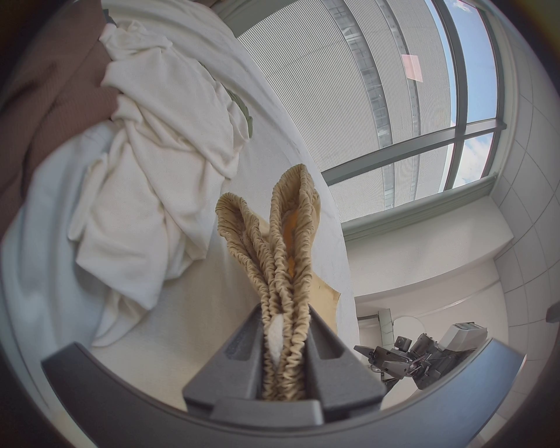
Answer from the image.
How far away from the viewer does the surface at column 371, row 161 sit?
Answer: 119.3 cm
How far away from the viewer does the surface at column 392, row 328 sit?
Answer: 145.6 cm
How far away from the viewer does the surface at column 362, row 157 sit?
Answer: 125.3 cm
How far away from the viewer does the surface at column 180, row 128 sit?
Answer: 9.3 cm
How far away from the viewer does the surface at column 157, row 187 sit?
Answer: 8.1 cm
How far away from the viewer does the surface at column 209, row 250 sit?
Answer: 14.7 cm
